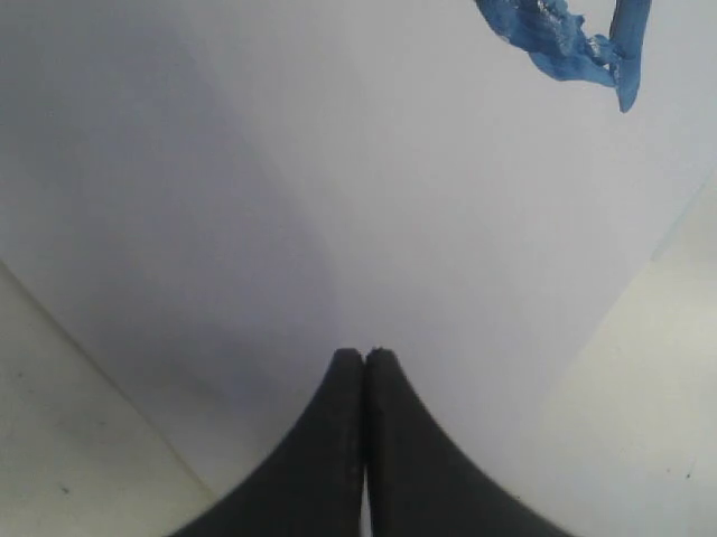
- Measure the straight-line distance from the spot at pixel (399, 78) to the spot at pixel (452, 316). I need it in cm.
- ~6.7 cm
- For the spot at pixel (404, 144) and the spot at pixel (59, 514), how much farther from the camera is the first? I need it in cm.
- ~4.3 cm
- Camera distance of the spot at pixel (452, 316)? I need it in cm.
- ~15.7 cm
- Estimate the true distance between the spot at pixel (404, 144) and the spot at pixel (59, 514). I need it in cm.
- ~10.9 cm
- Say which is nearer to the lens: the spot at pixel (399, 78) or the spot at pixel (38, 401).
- the spot at pixel (38, 401)
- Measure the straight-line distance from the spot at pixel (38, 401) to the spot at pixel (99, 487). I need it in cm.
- ~2.1 cm
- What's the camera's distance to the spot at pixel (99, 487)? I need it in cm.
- ~10.4 cm
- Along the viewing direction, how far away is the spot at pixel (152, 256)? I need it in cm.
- ~10.8 cm
